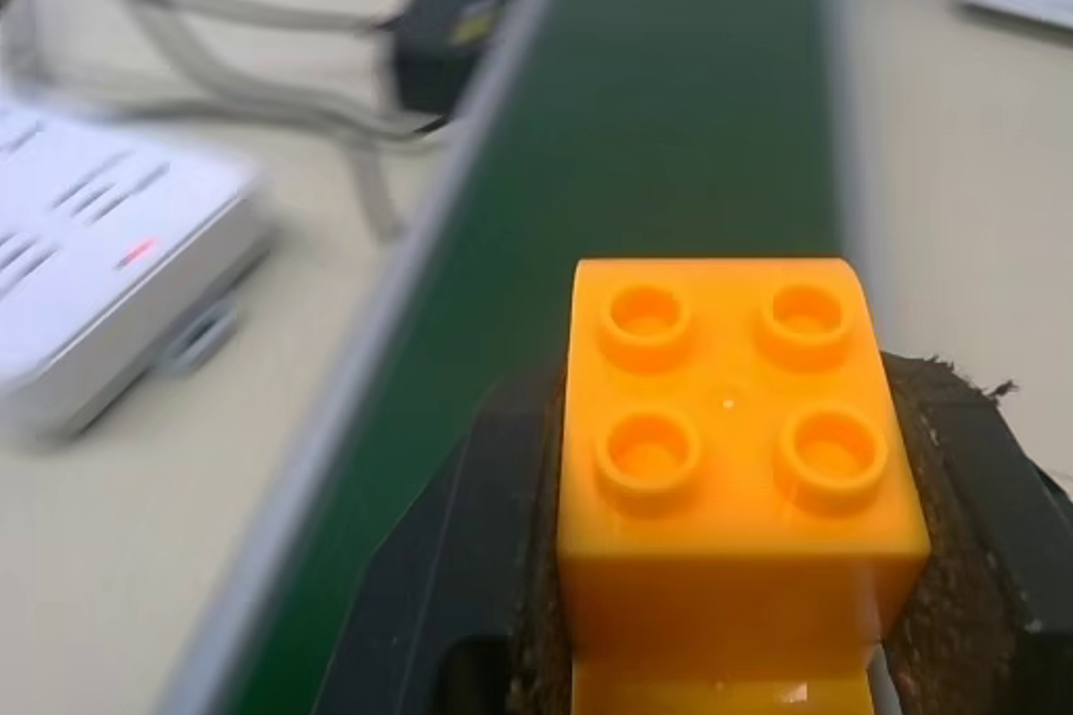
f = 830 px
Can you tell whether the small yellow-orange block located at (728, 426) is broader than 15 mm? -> Yes.
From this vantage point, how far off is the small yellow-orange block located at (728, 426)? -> Measured from the camera, the small yellow-orange block located at (728, 426) is 77 mm away.
